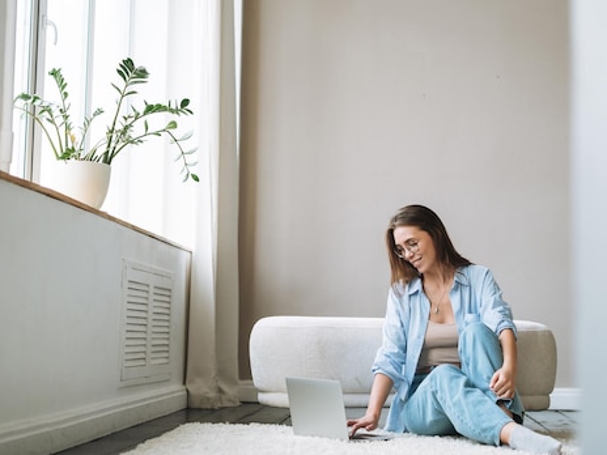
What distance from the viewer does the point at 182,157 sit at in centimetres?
386

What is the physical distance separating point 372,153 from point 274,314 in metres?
0.88

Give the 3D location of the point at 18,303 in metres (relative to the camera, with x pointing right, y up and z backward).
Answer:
(-0.65, -0.17, -2.03)

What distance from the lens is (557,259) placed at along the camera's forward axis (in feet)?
13.1

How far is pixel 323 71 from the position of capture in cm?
418

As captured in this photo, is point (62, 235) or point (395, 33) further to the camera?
point (395, 33)

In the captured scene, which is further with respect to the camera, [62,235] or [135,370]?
[135,370]

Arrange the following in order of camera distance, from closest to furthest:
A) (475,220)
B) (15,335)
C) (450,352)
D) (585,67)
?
1. (585,67)
2. (15,335)
3. (450,352)
4. (475,220)

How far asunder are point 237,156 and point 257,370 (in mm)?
966

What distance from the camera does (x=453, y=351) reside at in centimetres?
262

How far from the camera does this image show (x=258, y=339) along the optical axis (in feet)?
11.3

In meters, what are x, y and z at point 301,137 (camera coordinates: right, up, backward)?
(-0.01, 0.42, -4.15)

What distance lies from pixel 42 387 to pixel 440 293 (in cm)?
119

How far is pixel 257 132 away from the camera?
417 cm

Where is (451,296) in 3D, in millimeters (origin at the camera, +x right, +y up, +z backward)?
(446, -207, -2623)

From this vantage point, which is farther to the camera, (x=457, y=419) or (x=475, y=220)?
(x=475, y=220)

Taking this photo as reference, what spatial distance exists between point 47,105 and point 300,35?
1.66 meters

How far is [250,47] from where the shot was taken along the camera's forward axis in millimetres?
4219

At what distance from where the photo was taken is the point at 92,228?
257 centimetres

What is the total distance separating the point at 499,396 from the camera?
2.32 meters

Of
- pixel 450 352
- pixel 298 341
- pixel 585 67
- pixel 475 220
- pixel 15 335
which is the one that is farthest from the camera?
pixel 475 220

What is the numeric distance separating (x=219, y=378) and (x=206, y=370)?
0.30 feet

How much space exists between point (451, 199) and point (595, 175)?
11.5ft
